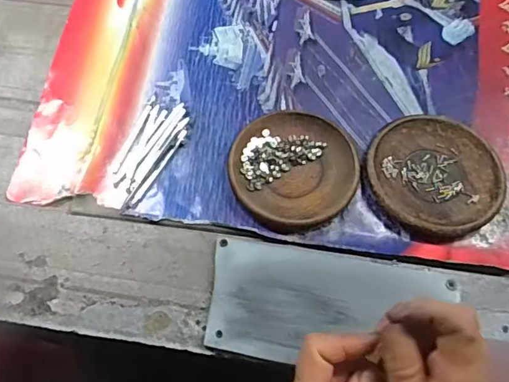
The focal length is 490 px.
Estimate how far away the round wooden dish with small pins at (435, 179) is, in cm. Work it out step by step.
Edge pixels: (364, 178), (506, 178)
Physical span ~ 12.7 cm
Apparent span = 506 - 364 = 142 px
Distance = focal length * physical span / apparent span = 490 * 12.7 / 142 = 43.8 cm
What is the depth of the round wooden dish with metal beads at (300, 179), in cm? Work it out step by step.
Edge pixels: (227, 171), (360, 171)
Physical span ~ 12.3 cm
Apparent span = 360 - 227 = 133 px
Distance = focal length * physical span / apparent span = 490 * 12.3 / 133 = 45.3 cm
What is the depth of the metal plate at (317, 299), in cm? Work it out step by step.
Edge pixels: (213, 260), (460, 299)
Physical span ~ 20.6 cm
Apparent span = sqrt((460 - 213)**2 + (299 - 260)**2) = 250 px
Distance = focal length * physical span / apparent span = 490 * 20.6 / 250 = 40.4 cm
